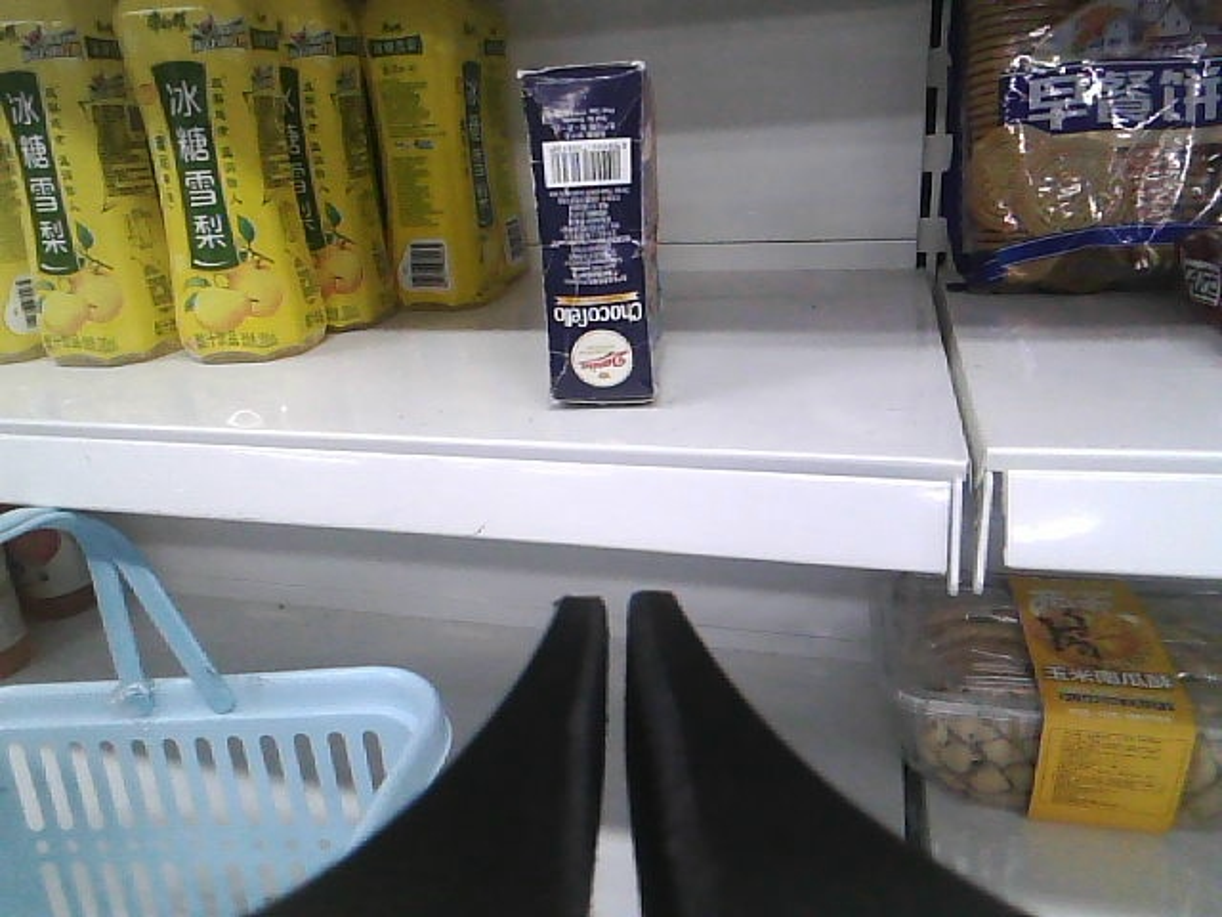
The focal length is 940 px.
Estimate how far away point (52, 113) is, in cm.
43.6
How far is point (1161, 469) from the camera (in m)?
0.268
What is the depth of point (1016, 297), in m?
0.500
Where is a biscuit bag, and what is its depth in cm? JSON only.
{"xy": [1089, 104], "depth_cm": 46.6}
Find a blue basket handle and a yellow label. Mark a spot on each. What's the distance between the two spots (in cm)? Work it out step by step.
Blue basket handle: at (111, 554), depth ≈ 40.7 cm
Yellow label: at (1117, 740), depth ≈ 49.7 cm
Difference in the image plane ≈ 49.1 cm
Depth difference = 49.7 - 40.7 = 9.0 cm
Total distance = sqrt(difference in the image plane^2 + depth difference^2) = sqrt(49.1^2 + 9.0^2) = 49.9 cm
